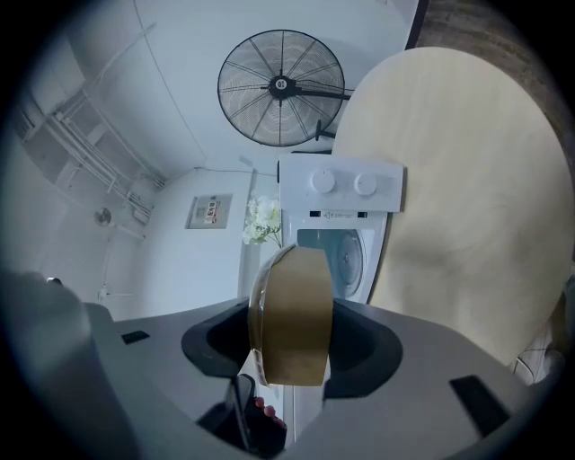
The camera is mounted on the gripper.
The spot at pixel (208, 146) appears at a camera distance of fifty-two inches.
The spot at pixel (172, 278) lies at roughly forty-five inches from the camera.
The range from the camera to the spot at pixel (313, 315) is three inches.
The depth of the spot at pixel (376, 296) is thirteen inches.
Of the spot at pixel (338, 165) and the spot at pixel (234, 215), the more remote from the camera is the spot at pixel (234, 215).
